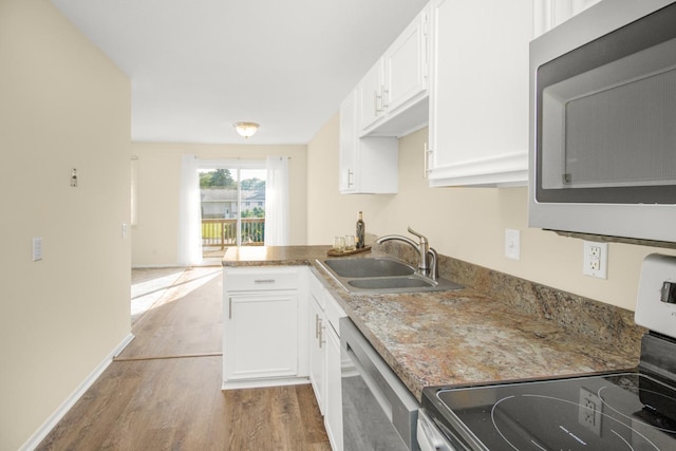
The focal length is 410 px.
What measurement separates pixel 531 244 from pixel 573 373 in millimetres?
636

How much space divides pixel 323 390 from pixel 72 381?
5.41ft

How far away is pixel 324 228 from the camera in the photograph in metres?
6.25

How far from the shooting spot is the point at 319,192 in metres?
6.81

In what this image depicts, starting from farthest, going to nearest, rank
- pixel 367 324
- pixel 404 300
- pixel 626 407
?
pixel 404 300 → pixel 367 324 → pixel 626 407

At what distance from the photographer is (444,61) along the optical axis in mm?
1437

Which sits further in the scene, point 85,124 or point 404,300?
point 85,124

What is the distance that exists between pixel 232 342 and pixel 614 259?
2238 millimetres

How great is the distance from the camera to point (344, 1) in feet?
7.73

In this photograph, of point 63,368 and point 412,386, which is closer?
point 412,386

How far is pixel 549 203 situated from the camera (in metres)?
0.85

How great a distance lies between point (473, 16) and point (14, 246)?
2265mm

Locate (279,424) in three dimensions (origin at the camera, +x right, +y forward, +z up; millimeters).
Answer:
(-340, 2377, -1153)

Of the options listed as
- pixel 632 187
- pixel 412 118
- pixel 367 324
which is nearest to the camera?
pixel 632 187

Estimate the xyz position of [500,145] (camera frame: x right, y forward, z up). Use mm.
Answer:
(444, 1122, 220)

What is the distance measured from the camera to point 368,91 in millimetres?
2396

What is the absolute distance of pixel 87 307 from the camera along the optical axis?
285 cm

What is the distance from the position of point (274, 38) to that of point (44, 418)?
2.72 metres

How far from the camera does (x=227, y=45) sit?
3023 millimetres

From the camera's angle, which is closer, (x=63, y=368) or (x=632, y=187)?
(x=632, y=187)

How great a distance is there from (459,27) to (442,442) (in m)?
1.20

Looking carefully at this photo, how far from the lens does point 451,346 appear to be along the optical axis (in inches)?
43.9

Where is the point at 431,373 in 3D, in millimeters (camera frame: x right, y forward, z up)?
(215, 943, -341)
